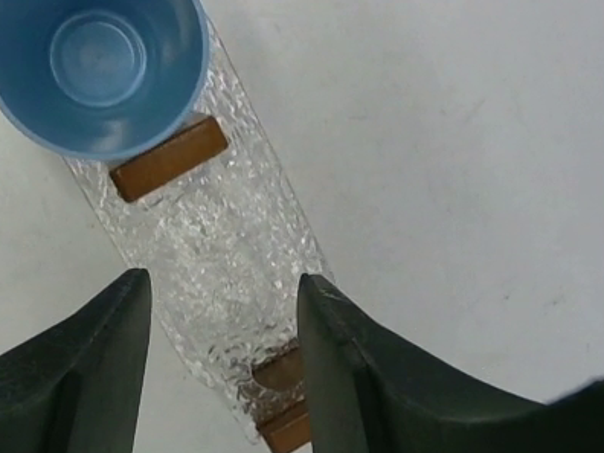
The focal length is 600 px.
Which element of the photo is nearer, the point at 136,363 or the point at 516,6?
the point at 136,363

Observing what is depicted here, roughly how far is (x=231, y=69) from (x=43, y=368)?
0.308 m

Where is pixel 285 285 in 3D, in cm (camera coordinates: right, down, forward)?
(-1.2, 4.0, 40.9)

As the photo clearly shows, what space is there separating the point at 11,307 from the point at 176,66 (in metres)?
0.191

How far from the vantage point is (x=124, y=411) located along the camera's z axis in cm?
11.3

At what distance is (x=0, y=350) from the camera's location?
1.184 feet

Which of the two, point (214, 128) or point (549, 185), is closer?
point (214, 128)

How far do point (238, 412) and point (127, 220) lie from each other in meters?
0.160

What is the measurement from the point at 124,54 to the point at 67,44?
32mm

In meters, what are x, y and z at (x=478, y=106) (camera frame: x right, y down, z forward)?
(0.120, -0.083, 0.426)

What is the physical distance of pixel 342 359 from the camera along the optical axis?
0.093 metres

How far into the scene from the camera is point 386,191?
1.376 feet

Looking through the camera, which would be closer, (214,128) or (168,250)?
(214,128)

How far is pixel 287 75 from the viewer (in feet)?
1.243

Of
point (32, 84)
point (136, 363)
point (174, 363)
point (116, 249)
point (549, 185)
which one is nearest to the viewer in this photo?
point (136, 363)

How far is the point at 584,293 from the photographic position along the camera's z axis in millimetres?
493

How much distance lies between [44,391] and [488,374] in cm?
45.7

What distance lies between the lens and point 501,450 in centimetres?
4.8

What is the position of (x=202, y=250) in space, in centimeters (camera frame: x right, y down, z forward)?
(-6.5, 1.6, 38.4)

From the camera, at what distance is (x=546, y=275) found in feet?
1.566

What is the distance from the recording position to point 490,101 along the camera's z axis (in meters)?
0.428

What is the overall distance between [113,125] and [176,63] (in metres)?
0.044

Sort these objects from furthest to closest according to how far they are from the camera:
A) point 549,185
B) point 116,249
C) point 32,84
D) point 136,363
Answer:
point 549,185
point 116,249
point 32,84
point 136,363
